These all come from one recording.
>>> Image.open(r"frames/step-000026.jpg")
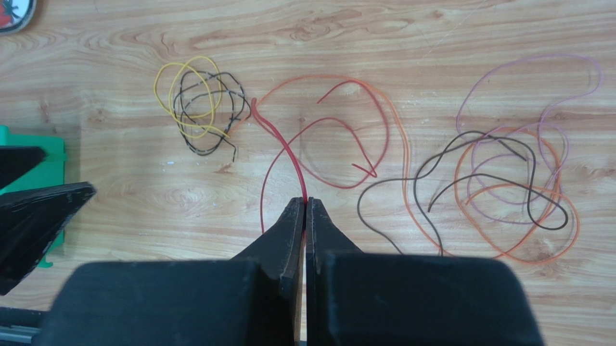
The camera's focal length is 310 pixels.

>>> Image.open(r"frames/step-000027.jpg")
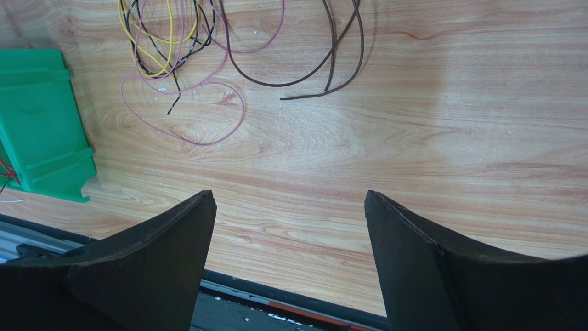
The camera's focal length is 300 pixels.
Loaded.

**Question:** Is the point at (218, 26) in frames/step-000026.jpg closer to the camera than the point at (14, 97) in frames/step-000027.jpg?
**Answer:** no

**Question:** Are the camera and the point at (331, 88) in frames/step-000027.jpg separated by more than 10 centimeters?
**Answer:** yes

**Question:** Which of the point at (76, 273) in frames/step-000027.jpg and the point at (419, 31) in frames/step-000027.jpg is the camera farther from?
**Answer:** point at (419, 31) in frames/step-000027.jpg

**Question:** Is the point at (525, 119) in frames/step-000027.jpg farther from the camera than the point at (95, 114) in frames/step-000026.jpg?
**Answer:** no

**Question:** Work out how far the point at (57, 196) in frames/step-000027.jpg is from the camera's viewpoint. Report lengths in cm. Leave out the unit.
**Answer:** 31.9

